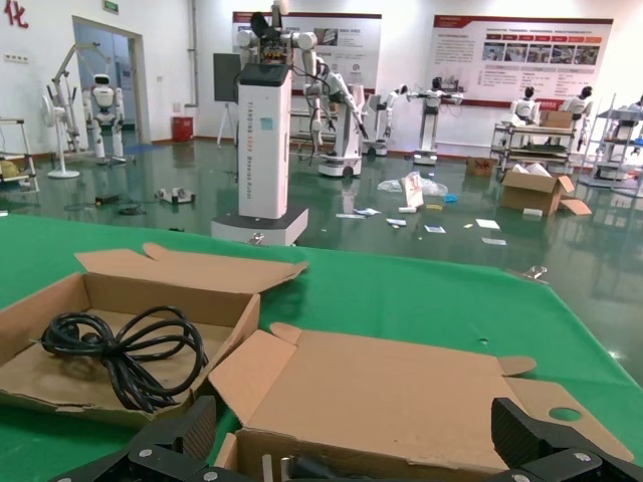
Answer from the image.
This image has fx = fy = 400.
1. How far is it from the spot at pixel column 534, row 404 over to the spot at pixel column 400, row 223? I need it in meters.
Roughly 3.470 meters
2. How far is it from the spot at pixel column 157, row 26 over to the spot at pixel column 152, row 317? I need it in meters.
Roughly 7.417 meters
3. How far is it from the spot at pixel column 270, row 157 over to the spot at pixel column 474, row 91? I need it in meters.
Roughly 5.091 meters
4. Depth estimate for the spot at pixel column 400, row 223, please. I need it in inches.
Roughly 150.1 inches
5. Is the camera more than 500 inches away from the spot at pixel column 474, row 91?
No
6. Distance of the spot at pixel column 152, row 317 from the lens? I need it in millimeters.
Roughly 518 millimeters
